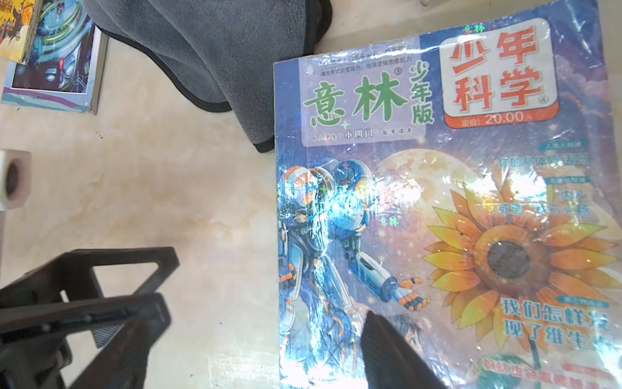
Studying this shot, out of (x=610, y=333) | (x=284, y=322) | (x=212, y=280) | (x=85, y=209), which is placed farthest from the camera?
(x=85, y=209)

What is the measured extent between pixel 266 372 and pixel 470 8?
29.3cm

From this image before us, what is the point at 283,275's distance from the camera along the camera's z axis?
24.0 centimetres

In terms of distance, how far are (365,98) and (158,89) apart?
0.701 feet

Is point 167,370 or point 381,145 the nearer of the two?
point 381,145

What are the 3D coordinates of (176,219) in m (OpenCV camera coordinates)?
(-0.130, 0.022, 0.303)

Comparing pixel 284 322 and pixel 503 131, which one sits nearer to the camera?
pixel 503 131

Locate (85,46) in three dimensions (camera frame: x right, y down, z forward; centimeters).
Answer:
(-26.5, -16.1, 33.1)

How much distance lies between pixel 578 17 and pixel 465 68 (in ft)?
0.174

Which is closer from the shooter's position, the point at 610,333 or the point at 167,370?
the point at 610,333

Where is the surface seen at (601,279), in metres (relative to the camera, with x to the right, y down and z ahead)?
(0.138, 0.037, 0.197)

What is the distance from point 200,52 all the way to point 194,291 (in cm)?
19.6

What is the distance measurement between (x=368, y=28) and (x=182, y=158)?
195mm

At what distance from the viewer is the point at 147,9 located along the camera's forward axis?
229 mm

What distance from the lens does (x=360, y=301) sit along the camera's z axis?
230mm

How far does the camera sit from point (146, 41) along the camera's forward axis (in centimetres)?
24.7

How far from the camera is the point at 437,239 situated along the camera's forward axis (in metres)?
0.219

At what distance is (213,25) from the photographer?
0.230 m

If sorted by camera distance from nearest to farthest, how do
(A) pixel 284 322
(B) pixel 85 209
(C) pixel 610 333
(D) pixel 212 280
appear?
(C) pixel 610 333 < (A) pixel 284 322 < (D) pixel 212 280 < (B) pixel 85 209

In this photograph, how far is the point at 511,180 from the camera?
208mm

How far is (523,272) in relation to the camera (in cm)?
20.8

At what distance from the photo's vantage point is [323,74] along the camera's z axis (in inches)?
9.31
